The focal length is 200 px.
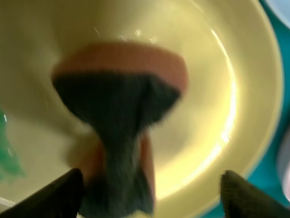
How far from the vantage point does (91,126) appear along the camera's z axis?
0.071 meters

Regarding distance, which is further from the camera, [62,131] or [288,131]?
[288,131]

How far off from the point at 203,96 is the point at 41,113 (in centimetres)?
8.5

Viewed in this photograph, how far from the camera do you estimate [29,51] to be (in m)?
0.083

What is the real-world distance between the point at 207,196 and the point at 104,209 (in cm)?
8.1

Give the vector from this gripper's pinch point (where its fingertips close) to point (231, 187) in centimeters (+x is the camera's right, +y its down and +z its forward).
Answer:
(3.4, 0.0, -1.3)

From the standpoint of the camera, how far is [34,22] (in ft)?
0.254

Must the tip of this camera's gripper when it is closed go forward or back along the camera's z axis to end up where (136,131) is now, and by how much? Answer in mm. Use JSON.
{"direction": "back", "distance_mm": 22}

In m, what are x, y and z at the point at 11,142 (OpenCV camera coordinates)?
(-0.071, 0.018, 0.106)

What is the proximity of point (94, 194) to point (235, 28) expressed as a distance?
102 millimetres

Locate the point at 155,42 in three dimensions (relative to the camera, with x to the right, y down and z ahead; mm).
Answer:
(5, -30, 88)

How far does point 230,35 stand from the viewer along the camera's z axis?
0.298 feet

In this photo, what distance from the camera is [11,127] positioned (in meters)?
0.101

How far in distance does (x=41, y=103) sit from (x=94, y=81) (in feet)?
0.162

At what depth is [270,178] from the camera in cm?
18.0

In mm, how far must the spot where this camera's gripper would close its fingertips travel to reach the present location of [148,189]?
10

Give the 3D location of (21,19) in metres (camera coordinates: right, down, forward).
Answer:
(-0.047, -0.034, 0.076)

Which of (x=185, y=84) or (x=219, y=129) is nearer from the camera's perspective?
(x=185, y=84)

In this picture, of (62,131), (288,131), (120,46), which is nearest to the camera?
(120,46)

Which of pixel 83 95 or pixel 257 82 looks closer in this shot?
pixel 83 95

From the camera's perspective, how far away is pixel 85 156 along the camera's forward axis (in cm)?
11.9

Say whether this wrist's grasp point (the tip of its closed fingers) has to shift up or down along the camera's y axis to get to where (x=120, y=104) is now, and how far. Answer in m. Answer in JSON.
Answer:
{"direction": "up", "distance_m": 0.035}

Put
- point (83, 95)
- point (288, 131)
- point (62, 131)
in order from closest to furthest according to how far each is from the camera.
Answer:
1. point (83, 95)
2. point (62, 131)
3. point (288, 131)

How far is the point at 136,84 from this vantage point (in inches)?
2.50

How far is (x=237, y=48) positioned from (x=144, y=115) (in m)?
0.062

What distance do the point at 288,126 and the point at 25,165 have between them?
17.8 centimetres

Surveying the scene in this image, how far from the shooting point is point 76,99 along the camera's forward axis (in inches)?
2.52
